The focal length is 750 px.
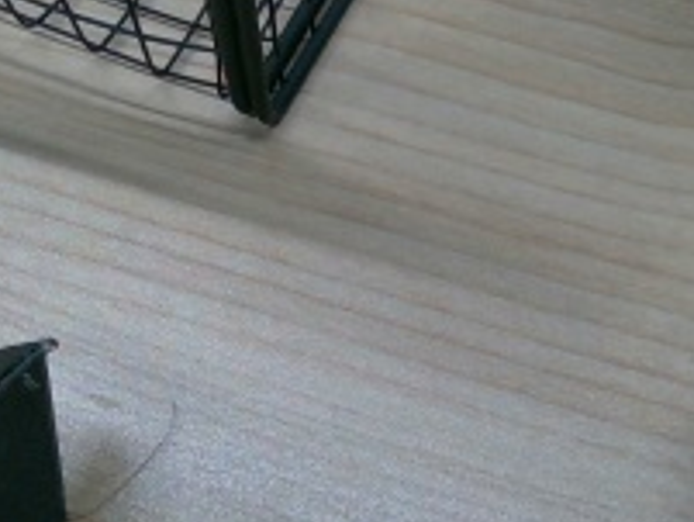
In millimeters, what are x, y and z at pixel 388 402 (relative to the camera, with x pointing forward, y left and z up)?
(101, -6, -19)

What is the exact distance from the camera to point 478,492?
3.72 inches

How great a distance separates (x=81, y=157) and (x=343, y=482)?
0.224 feet

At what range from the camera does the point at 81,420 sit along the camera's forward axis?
0.330 ft

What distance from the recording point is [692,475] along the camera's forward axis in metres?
0.095

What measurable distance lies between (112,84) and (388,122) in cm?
4.8

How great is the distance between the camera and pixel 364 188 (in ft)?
0.392

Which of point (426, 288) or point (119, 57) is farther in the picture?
point (119, 57)

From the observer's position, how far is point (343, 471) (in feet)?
0.316

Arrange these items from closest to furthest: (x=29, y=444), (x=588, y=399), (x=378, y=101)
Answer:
(x=29, y=444), (x=588, y=399), (x=378, y=101)

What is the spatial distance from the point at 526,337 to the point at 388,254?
2.4 centimetres

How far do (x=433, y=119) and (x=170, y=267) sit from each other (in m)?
0.049

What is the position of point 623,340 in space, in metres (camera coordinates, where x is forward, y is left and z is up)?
(0.105, -0.039, -0.011)

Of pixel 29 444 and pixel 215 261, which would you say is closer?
pixel 29 444

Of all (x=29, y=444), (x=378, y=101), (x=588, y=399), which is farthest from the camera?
(x=378, y=101)

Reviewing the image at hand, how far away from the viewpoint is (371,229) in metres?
0.115

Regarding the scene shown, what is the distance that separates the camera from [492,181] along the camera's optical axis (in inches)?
4.71

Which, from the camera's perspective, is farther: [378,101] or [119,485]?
[378,101]

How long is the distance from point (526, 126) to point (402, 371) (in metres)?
0.049

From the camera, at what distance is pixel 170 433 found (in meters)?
0.099

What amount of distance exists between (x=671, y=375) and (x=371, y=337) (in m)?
0.042

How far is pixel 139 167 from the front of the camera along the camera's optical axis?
0.401 ft

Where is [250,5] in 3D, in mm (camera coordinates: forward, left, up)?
(103, 13, 34)
